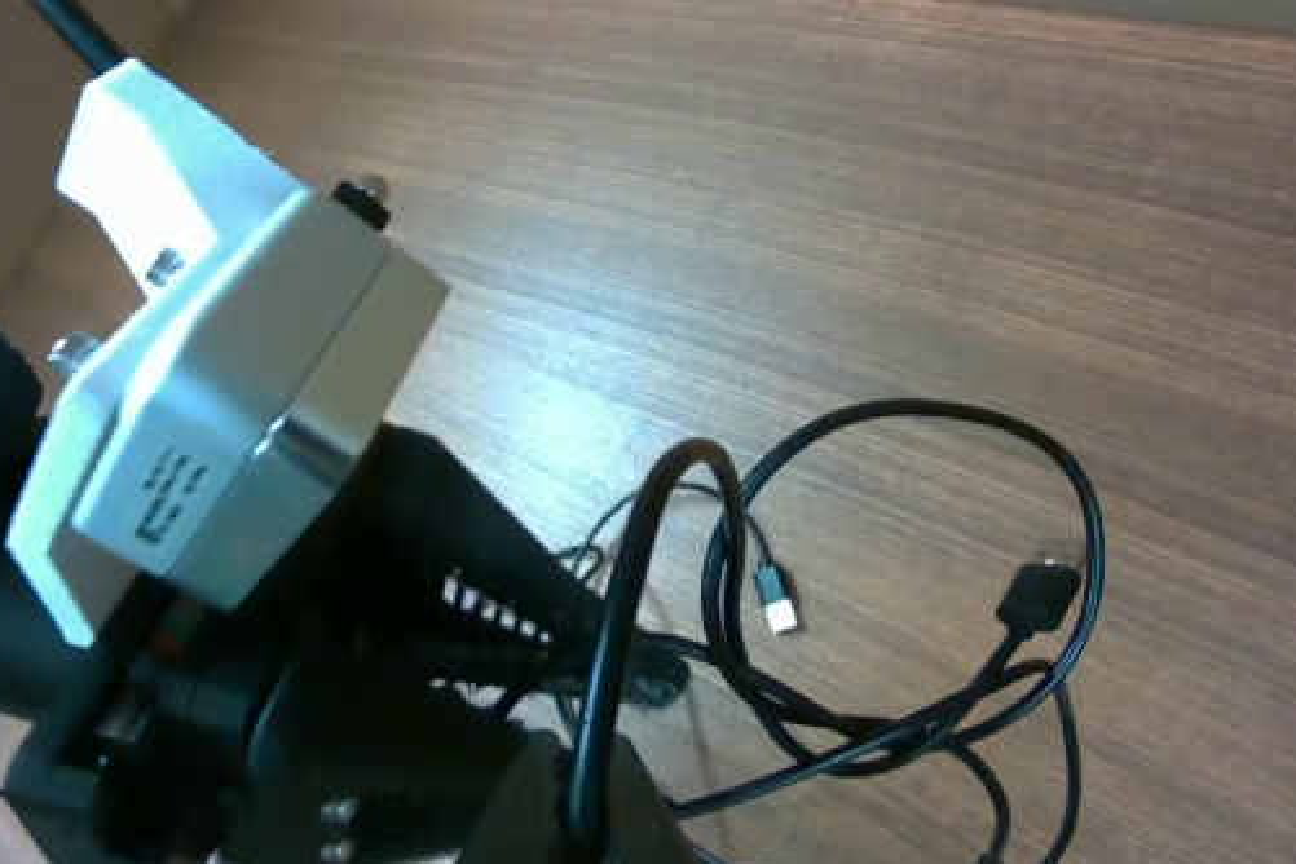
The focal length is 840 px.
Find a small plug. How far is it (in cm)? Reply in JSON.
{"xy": [777, 593], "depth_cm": 39.1}
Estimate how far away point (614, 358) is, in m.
0.47
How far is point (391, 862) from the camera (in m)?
0.16
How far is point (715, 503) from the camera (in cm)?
42.0
